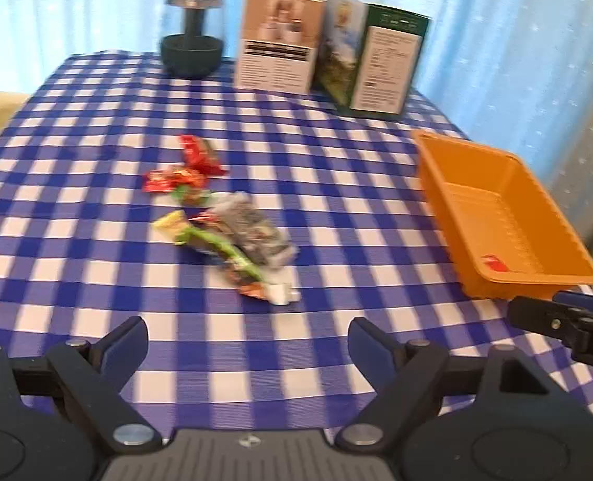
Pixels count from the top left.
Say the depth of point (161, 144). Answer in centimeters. approx. 47.4 cm
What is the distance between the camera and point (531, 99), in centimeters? approx. 89.0 cm
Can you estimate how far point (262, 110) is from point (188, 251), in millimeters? approx. 325 mm
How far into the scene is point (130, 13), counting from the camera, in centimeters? approx. 82.2 cm
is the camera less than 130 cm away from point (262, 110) yes
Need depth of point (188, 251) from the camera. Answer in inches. approx. 14.4 in
